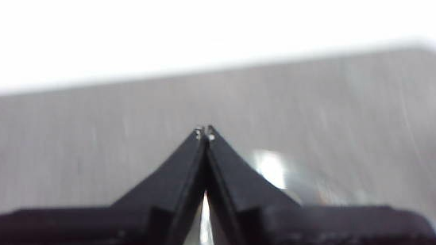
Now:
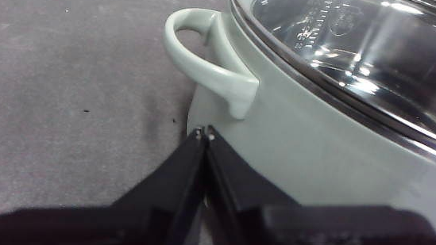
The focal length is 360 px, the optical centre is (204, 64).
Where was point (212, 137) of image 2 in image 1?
on the gripper
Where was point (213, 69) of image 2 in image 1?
out of view
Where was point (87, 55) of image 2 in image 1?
hidden
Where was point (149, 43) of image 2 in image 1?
hidden
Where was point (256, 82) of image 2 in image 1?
out of view
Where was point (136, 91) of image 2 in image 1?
out of view
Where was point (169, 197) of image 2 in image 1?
on the gripper
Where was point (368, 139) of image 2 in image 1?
out of view
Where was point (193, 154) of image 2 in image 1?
on the gripper
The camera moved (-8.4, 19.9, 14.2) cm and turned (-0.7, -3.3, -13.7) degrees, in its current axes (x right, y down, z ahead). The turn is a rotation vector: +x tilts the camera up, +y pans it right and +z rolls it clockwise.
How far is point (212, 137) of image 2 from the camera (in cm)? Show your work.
Same point in image 1: it moves with the camera, so can't triangulate
Depth: about 11.8 cm
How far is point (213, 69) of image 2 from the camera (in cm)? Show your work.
Same point in image 1: out of view, so can't triangulate
Depth: about 17.3 cm
